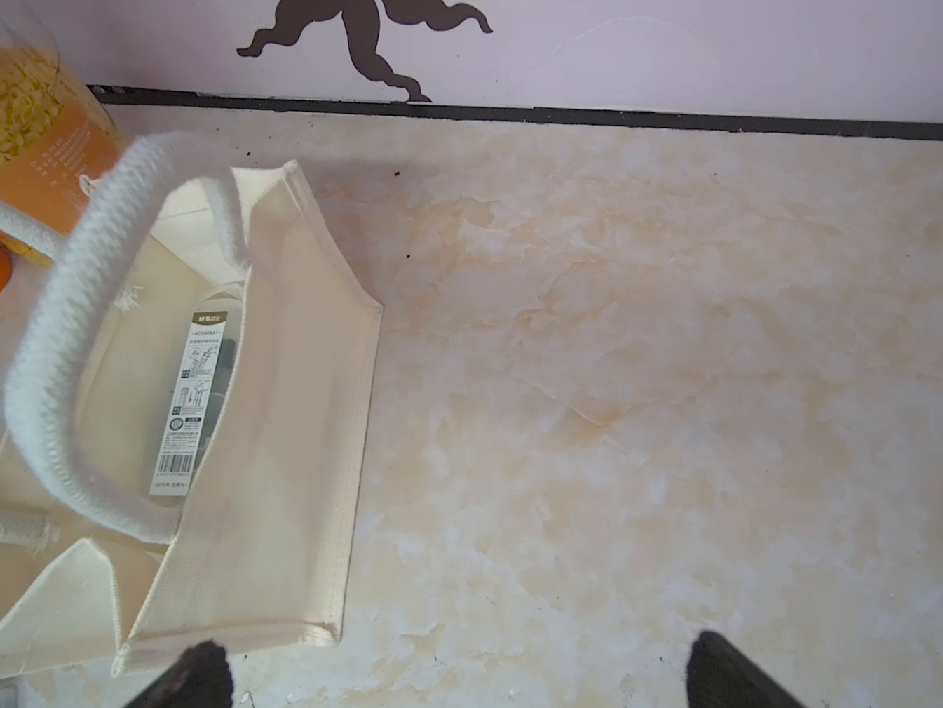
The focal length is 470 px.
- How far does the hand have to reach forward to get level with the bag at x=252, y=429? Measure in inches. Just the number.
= 5.4
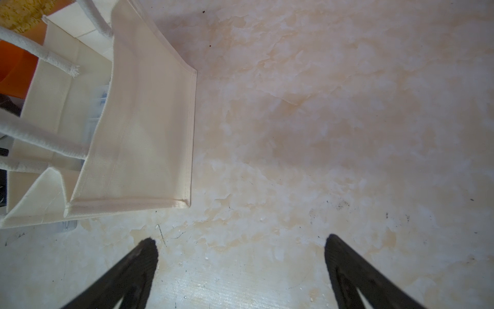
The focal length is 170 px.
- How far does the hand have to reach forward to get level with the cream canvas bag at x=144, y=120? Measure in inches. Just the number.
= 5.5
